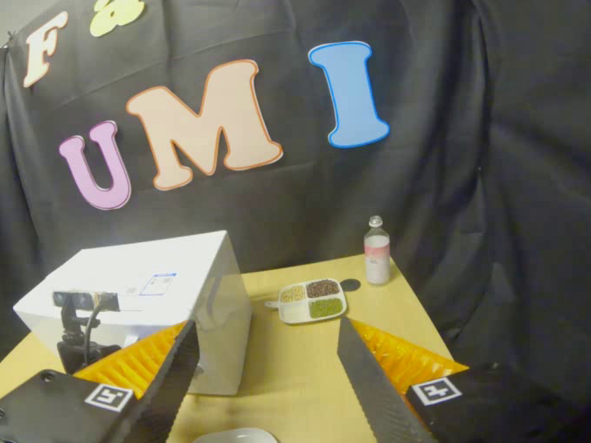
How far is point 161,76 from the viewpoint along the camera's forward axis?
0.562 metres

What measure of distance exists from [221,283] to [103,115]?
635 mm

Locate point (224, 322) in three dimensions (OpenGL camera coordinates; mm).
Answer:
(-116, -196, -435)

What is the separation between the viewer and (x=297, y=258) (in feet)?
2.650

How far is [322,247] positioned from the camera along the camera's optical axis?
79.3 centimetres

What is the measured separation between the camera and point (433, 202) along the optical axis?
0.727 m

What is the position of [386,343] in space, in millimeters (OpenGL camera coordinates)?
(44, -65, -116)

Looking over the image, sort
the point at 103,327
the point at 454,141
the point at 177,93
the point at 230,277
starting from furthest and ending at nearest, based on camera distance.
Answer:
the point at 454,141, the point at 177,93, the point at 230,277, the point at 103,327

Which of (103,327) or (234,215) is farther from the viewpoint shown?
(234,215)

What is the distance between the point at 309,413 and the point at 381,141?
0.677 meters

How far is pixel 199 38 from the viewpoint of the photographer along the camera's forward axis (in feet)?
1.717

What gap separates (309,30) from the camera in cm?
51.6

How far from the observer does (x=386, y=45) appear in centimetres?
53.1

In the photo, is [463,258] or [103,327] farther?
[463,258]

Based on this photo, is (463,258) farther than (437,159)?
Yes

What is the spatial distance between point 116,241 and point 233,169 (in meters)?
0.502

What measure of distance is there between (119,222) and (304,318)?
2.104 ft

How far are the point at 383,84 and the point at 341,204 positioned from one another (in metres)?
0.367

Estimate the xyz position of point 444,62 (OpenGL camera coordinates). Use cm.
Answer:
(40.0, 44.9, -53.3)

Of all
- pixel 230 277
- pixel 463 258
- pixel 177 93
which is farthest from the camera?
pixel 463 258

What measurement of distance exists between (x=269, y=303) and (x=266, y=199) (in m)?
0.299

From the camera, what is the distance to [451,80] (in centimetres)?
56.1

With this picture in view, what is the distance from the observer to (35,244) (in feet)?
2.535
